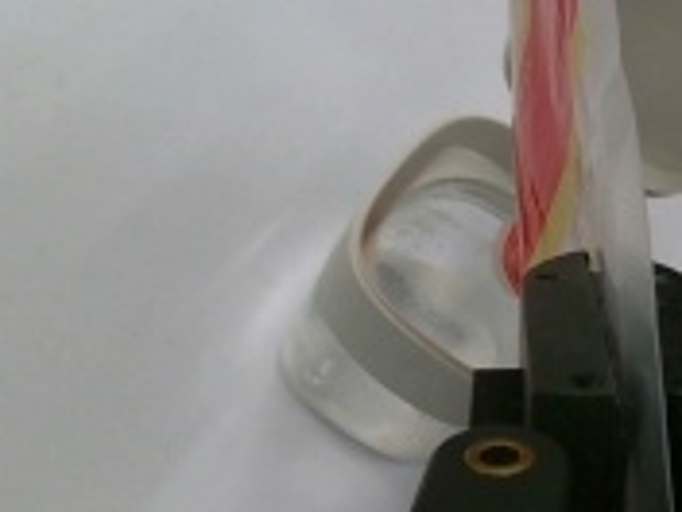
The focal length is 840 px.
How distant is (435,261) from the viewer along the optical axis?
0.322 m

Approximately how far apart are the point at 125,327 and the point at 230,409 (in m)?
0.044

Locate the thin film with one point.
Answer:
[621,335]

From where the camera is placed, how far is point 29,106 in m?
0.322

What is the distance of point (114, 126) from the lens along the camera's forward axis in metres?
0.327

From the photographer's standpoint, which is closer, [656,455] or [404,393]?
[656,455]

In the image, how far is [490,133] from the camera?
0.799ft

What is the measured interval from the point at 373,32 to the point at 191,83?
8.2 cm

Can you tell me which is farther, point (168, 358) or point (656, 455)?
point (168, 358)

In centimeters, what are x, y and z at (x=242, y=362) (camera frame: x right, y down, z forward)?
(-3.3, 3.8, 30.4)

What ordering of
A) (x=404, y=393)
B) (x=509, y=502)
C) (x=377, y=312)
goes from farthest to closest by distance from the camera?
(x=404, y=393)
(x=377, y=312)
(x=509, y=502)

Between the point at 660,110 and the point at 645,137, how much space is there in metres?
0.013

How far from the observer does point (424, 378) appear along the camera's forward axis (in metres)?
0.221

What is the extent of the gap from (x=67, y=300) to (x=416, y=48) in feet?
0.582

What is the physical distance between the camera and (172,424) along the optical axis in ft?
0.954

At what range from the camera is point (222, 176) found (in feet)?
1.081

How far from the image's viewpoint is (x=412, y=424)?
27.2 centimetres

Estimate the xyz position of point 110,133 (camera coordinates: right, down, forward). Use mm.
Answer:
(-79, -43, 325)
